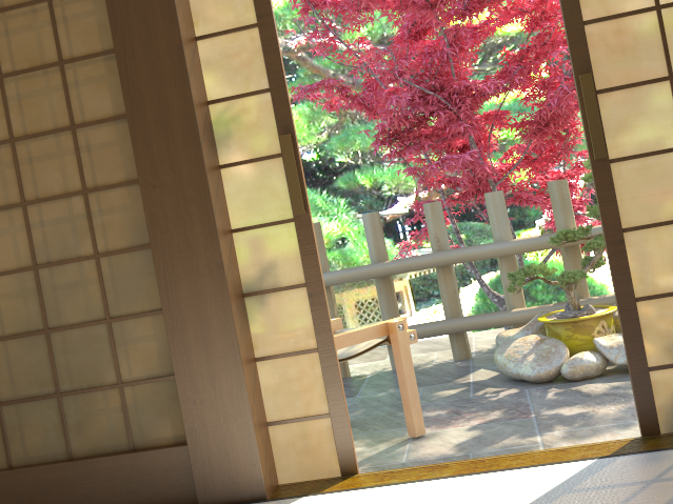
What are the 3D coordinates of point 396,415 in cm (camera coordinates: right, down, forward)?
(30, 83, 483)

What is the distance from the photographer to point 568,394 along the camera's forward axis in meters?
4.63

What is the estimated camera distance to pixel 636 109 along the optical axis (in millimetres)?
3319

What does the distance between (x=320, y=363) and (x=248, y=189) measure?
0.71m

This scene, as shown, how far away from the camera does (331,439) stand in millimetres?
3562

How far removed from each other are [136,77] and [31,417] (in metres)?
1.38

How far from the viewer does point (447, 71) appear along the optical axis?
6.31 metres

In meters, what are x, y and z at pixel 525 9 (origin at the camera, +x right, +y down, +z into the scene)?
(1.35, -1.74, 6.69)

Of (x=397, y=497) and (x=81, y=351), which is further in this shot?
(x=81, y=351)

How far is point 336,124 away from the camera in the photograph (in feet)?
31.2

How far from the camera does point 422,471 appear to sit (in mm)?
3425

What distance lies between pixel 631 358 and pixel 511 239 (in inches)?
104

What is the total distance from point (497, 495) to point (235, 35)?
1.89 m

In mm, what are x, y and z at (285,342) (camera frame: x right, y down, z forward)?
(-193, 343, 3560)

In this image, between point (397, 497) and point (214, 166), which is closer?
point (397, 497)

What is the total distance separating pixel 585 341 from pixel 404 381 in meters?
1.38

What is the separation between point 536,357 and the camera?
5.05 meters

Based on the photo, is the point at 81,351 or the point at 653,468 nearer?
the point at 653,468

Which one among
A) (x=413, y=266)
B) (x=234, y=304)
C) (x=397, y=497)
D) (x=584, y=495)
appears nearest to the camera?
(x=584, y=495)

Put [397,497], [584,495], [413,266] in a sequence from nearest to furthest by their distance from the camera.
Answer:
1. [584,495]
2. [397,497]
3. [413,266]

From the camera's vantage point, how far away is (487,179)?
6.46m

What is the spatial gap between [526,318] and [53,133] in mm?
3375

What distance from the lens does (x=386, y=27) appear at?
949 centimetres
